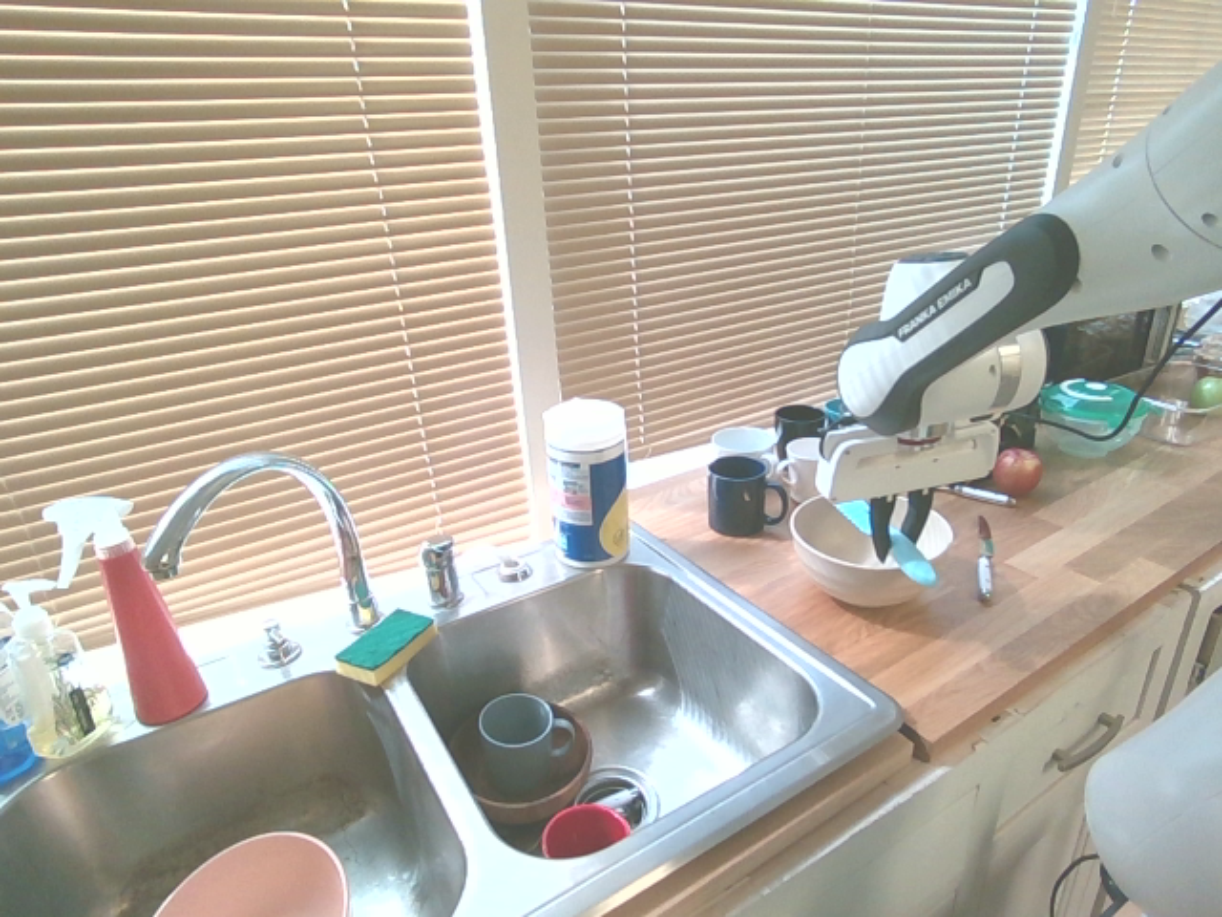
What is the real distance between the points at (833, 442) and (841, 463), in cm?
2.3
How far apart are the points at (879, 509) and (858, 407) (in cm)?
22.4
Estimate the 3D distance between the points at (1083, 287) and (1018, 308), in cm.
3.8
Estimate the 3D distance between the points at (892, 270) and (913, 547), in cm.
32.6
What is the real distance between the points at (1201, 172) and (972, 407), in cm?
26.7
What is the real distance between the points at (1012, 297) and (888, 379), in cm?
13.0
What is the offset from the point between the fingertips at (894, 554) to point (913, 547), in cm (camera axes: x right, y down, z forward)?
1.6, -1.1, -1.5
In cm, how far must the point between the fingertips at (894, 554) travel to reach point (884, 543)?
3.7
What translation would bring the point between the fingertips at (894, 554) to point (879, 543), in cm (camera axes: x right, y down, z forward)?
-2.6, -1.6, -2.2
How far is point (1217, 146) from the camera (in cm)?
39.1
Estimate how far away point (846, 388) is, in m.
0.657
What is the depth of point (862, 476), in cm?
80.0
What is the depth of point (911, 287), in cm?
70.2
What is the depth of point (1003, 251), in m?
0.499
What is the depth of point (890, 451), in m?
0.796
